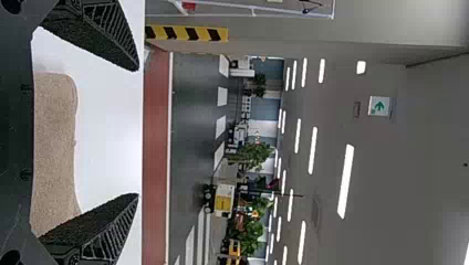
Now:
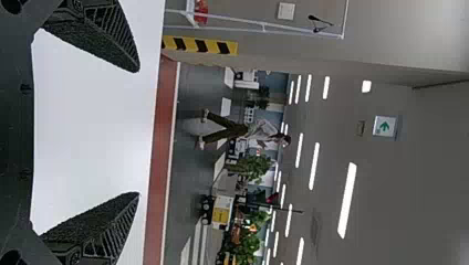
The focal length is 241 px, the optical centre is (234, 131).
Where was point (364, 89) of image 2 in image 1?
[359, 71]
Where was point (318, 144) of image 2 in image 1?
[315, 128]
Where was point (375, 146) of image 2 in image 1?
[371, 127]
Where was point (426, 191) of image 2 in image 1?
[421, 167]
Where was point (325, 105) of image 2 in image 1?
[321, 89]
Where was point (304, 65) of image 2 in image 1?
[297, 48]
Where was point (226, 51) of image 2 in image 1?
[217, 38]
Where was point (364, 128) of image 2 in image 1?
[360, 110]
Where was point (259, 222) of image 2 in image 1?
[261, 209]
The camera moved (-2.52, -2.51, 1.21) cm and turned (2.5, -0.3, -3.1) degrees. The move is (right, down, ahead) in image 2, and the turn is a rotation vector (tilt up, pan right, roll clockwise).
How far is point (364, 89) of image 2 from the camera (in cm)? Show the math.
Match in image 1: (359, 71)
Lens distortion: small
Corrected for the turn = (359, 71) rotated by (-2.5, 0.3, 3.1) degrees = (362, 89)
Shift in x = 362 − 364 = -2 px, too small to triangulate
Estimated depth ≈ 380.9 cm
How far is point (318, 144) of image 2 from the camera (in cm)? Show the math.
Match in image 1: (315, 128)
Lens distortion: small
Corrected for the turn = (315, 128) rotated by (-2.5, 0.3, 3.1) degrees = (316, 143)
Shift in x = 316 − 318 = -2 px, too small to triangulate
Estimated depth ≈ 629.9 cm
